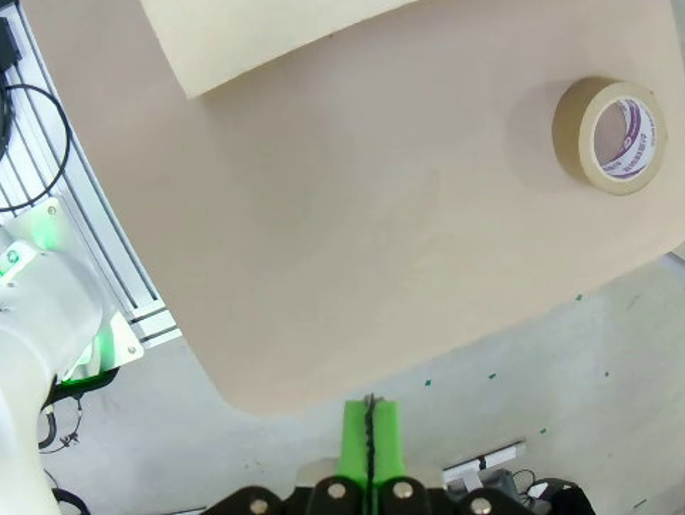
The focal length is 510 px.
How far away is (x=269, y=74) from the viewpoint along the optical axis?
1.318 feet

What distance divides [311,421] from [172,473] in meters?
0.570

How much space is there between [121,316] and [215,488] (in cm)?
139.3

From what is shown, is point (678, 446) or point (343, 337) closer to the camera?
point (343, 337)

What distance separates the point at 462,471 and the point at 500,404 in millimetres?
326

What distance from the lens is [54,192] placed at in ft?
1.792

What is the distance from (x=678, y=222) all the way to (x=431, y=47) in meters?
0.365

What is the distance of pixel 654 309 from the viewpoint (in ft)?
5.755

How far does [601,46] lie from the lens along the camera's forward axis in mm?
426

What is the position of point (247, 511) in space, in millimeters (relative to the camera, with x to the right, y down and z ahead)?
(-20, 53, 97)

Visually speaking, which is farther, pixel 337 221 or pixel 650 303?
pixel 650 303

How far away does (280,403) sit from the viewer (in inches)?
20.57

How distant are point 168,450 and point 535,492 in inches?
62.67

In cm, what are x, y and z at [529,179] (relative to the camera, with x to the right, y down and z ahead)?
(18.2, -7.7, 47.0)

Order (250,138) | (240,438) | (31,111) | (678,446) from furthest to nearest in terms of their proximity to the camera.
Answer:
(678,446) → (240,438) → (31,111) → (250,138)

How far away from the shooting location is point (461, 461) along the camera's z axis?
187.2cm

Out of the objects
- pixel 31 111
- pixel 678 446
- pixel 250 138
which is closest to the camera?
pixel 250 138

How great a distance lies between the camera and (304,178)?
17.32 inches

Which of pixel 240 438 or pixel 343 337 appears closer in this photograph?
pixel 343 337

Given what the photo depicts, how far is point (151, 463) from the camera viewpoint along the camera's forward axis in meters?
1.657

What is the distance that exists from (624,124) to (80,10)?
20.64 inches

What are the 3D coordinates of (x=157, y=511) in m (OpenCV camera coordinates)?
(-0.740, 0.995, 1.746)

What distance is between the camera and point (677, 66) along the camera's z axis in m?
0.440
